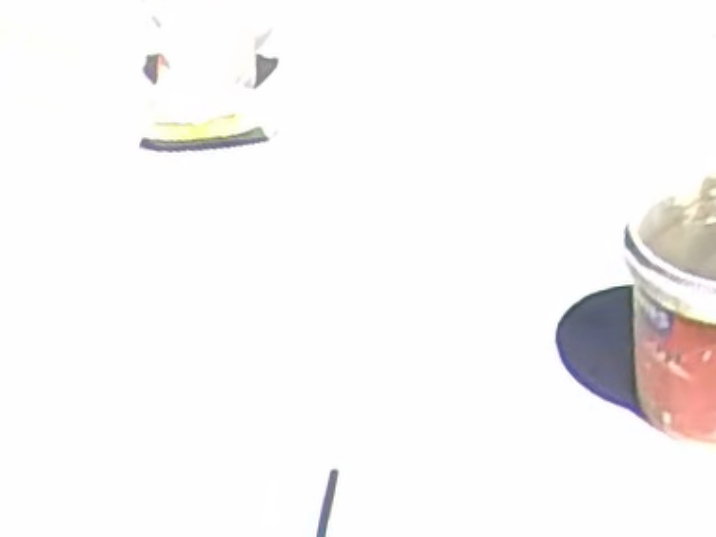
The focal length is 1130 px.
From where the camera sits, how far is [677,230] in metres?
1.530

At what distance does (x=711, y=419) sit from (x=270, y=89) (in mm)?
1323

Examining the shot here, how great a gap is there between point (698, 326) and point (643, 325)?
0.073m

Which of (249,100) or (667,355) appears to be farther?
(249,100)

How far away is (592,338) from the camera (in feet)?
5.278

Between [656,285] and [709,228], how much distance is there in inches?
6.40

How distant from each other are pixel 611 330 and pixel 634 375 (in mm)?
94

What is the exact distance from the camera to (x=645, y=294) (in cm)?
142.4

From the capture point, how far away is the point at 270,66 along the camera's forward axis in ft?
7.911

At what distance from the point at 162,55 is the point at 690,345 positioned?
128.7 centimetres

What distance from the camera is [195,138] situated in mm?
2275

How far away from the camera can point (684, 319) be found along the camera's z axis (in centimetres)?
139.8

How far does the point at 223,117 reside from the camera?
7.888ft

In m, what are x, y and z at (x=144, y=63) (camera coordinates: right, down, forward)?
(-0.436, -0.419, 2.314)

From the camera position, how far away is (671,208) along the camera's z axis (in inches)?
59.93

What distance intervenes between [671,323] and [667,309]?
0.017 m

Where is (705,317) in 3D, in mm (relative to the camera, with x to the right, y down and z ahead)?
(430, 61, 1385)

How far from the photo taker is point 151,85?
2.302 m

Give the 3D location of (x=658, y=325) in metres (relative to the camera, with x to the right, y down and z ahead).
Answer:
(0.385, 0.072, 1.436)
